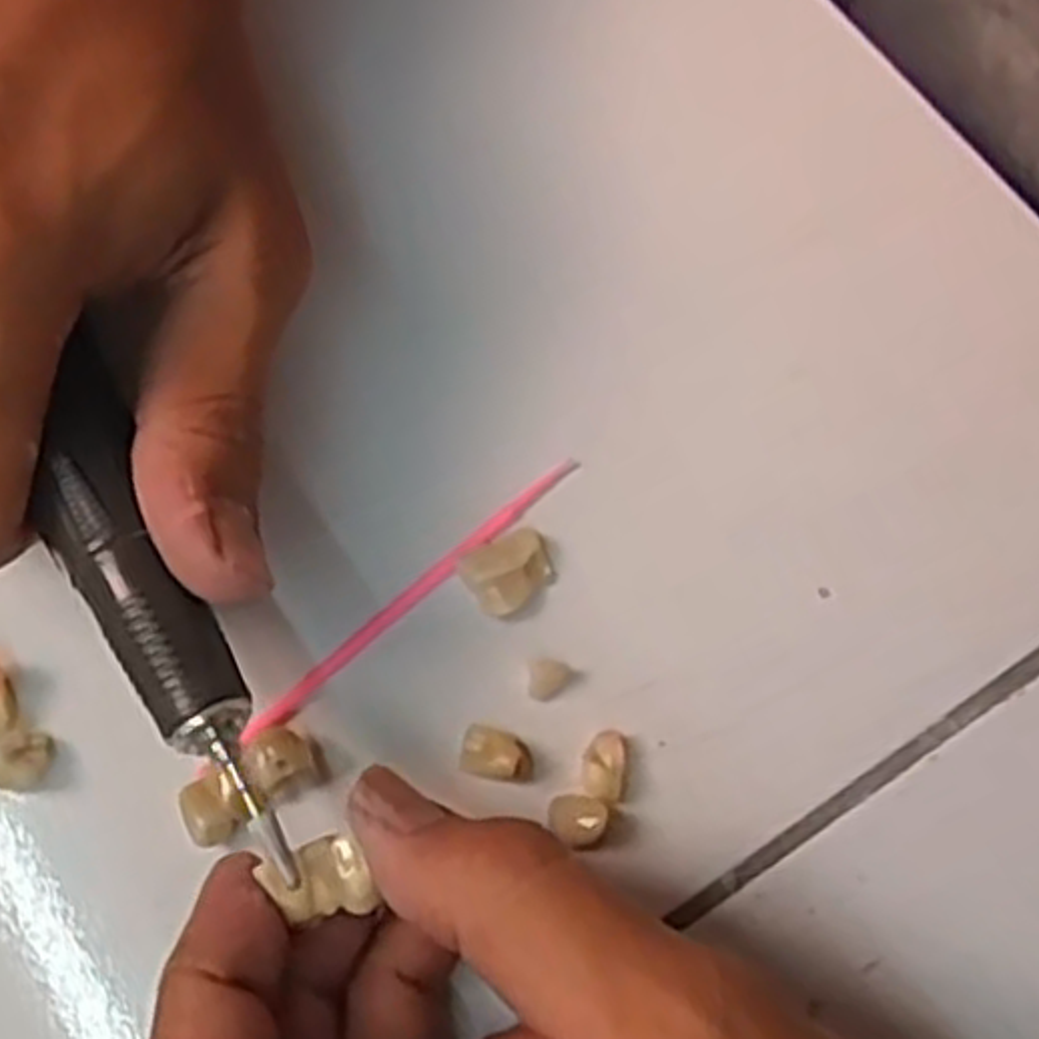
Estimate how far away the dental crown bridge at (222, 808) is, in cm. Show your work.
Edge pixels: (183, 823), (316, 739)
Physical size: about 3.0 cm
Size in the image = sqrt((316 - 183)^2 + (823 - 739)^2) = 157 px
Focal length: about 1320 px
Depth = focal length * physical size / size in the image = 1320 * 3.0 / 157 = 25.2 cm
